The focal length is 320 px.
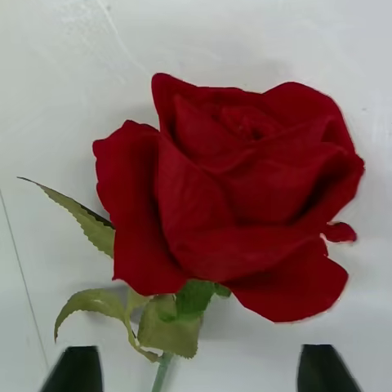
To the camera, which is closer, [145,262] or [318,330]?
[145,262]

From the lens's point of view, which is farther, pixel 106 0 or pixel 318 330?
pixel 318 330

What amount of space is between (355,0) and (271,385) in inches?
7.32

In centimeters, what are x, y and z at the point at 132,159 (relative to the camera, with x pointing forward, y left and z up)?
(9.6, 1.9, 1.1)

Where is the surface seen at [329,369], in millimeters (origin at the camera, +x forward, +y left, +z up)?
(93, -39, -50)

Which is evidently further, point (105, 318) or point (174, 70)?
point (105, 318)

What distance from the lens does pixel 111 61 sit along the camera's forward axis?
5.15 inches

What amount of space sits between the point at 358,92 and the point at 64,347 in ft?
0.68

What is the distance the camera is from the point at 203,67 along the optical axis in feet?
0.41

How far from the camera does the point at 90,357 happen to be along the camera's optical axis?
10.1cm

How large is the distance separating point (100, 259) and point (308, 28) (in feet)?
0.46

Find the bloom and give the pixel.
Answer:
[237,195]

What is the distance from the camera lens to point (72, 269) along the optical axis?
0.564 feet

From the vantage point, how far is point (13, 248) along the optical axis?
174mm

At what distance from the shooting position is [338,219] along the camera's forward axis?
0.452 feet

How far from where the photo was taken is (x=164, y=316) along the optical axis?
14.3cm

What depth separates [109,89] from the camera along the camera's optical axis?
0.442 feet

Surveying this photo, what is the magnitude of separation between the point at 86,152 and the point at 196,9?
7.6 centimetres
